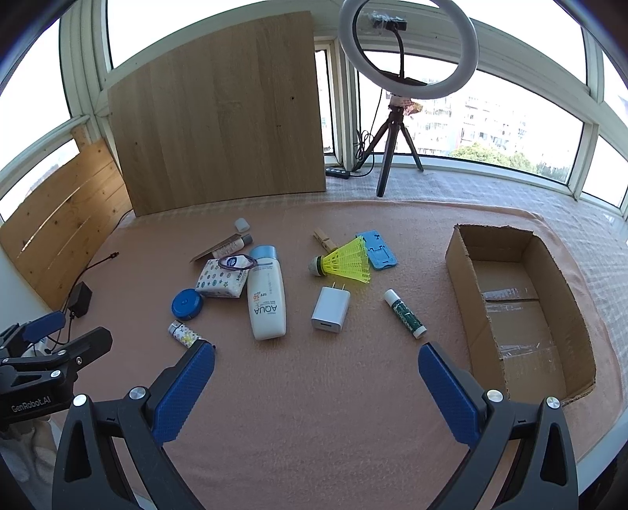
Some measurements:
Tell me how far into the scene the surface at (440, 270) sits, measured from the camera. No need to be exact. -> 31 centimeters.
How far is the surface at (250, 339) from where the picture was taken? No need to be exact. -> 27 centimeters.
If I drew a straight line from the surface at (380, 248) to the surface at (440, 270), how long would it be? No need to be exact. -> 10 centimeters.
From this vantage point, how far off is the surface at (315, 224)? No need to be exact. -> 41 centimeters.
